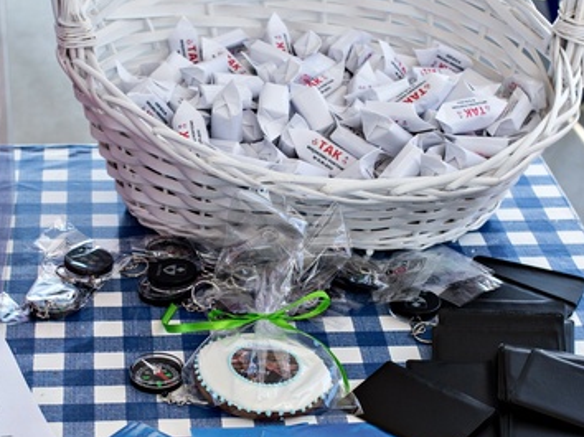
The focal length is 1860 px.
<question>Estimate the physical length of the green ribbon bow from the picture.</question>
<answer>10.8 cm.</answer>
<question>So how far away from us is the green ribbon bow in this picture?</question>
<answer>118.9 cm.</answer>
